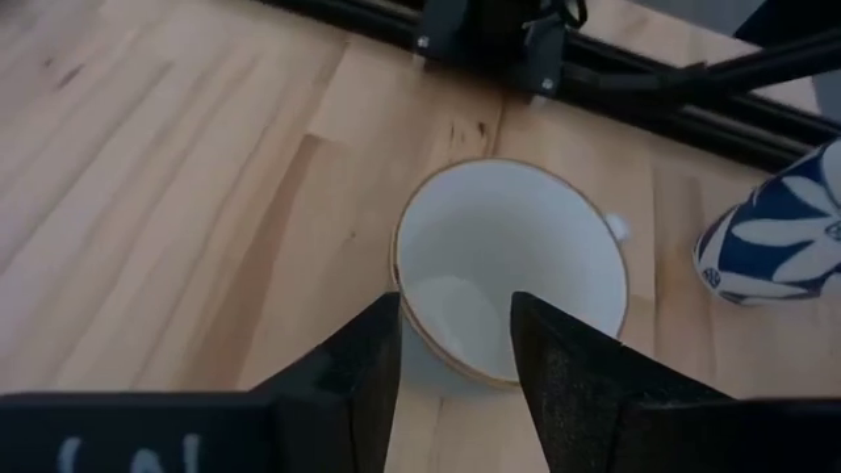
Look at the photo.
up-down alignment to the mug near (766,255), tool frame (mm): down 43
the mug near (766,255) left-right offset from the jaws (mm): right 204
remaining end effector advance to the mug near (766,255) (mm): 149
